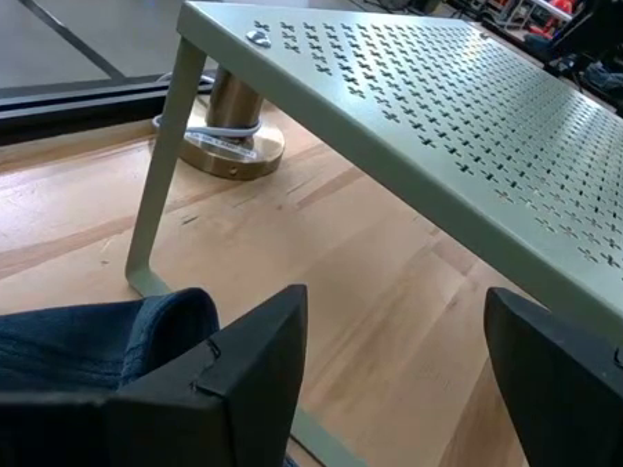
Guess how far the surface at 542,438 is from the lens. [centimeters] Reply in plain English. The range from the camera to the surface at 542,438 is 7.6 centimetres.
The surface at 192,86 and the surface at 75,160: which of them is farther from the lens? Reply in plain English. Of the surface at 192,86 and the surface at 75,160, the one farther from the camera is the surface at 75,160.
Tell me by how much the blue denim cap at 51,348 is farther from the camera than the surface at 540,365. [centimeters] Reply in plain English. How much farther the blue denim cap at 51,348 is than the surface at 540,365 from the camera: 11.8 centimetres.
Determine the additional camera distance of the surface at 163,239 over the surface at 506,303. [centimeters] Reply in plain English. Taking the surface at 506,303 as the reference, the surface at 163,239 is farther away by 20.3 centimetres.
How far apart are the blue denim cap at 51,348 and the surface at 558,444 in real space, point to point? [centimeters] Reply in plain English. From the blue denim cap at 51,348 to the surface at 558,444 it is 19.3 centimetres.
If I'm looking through this camera, how far away is the surface at 558,444? [centimeters] Reply in plain English. From the lens, the surface at 558,444 is about 7.1 centimetres away.
